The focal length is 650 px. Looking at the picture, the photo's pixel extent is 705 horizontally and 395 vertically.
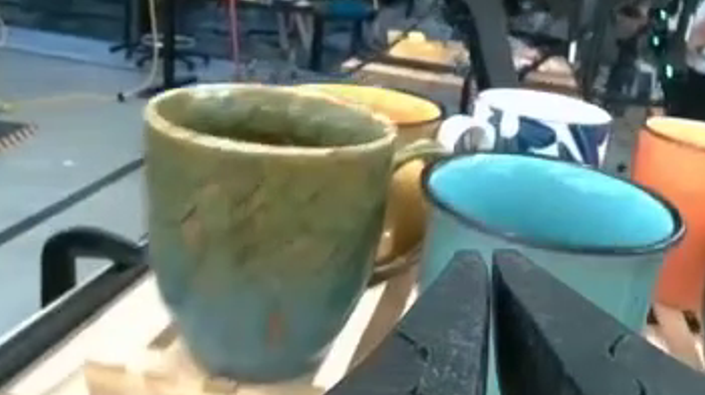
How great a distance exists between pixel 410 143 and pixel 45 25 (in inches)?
241.09

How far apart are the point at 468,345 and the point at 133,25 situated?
6028 mm

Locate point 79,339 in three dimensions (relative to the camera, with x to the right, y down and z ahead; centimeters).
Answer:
(-23.9, 12.6, 61.3)

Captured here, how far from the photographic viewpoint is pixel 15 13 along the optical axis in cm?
570.8

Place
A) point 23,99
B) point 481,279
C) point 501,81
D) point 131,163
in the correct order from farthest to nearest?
point 23,99, point 131,163, point 501,81, point 481,279

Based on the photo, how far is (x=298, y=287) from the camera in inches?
10.26

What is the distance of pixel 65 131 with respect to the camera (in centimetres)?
410.7

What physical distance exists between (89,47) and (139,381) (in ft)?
19.629

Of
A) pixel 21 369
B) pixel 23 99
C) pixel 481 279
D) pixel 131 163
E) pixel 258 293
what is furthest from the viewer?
pixel 23 99

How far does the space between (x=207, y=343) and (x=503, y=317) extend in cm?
20.9

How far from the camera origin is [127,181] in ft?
11.472

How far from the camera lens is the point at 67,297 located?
2.121ft

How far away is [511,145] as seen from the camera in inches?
14.58

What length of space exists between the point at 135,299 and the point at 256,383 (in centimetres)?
42.9

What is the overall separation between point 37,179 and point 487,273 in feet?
12.033

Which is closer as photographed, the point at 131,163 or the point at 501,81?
the point at 501,81

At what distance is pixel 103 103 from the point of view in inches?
187.77

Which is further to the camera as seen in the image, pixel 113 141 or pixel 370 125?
pixel 113 141

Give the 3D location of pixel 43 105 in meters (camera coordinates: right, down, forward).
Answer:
(-2.059, -0.630, 4.595)

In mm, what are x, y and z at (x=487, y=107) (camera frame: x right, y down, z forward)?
(82, -55, 385)

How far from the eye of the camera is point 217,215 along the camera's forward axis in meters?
0.247

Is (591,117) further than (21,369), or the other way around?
(21,369)

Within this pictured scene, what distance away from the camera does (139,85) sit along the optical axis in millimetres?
5341
